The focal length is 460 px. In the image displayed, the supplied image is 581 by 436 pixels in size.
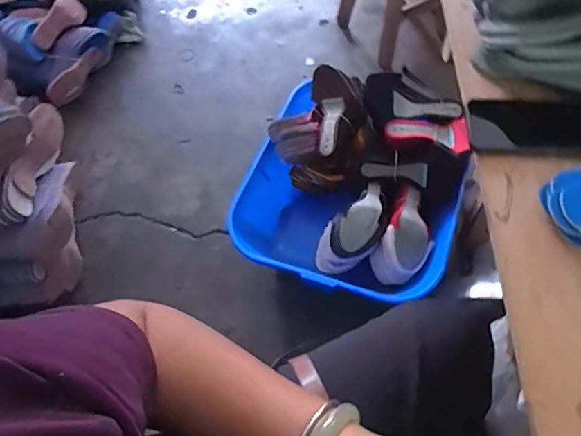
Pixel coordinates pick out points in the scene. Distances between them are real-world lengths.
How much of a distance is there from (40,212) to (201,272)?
386mm

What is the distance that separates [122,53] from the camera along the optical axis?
162.3cm

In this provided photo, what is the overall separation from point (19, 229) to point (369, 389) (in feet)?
2.53

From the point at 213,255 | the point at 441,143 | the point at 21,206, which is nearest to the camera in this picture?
the point at 21,206

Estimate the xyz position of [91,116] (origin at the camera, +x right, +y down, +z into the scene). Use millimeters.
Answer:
(-582, -312, 1503)

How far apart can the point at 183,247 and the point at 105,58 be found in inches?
29.15

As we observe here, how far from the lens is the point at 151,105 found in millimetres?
1534

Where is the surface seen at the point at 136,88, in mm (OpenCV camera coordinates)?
(-480, -423, 1573)

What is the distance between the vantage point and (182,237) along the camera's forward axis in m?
1.30

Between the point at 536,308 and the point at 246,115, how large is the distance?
1210 mm

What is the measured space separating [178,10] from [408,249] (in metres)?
1.31

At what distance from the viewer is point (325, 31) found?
5.515ft

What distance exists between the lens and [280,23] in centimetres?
172.6

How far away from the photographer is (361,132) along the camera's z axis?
1232 millimetres

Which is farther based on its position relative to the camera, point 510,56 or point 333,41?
point 333,41

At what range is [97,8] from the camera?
5.319 feet

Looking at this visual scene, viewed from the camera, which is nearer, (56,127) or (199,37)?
(56,127)

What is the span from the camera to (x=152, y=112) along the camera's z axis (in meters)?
1.52

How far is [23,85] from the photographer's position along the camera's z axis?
150.7 cm

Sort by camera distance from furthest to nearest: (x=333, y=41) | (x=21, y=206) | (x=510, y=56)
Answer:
(x=333, y=41) > (x=21, y=206) > (x=510, y=56)

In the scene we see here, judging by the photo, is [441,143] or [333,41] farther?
[333,41]

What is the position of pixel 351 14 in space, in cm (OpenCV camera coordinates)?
(22.3, -72.2, 159.2)

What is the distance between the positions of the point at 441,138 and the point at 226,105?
0.72 metres
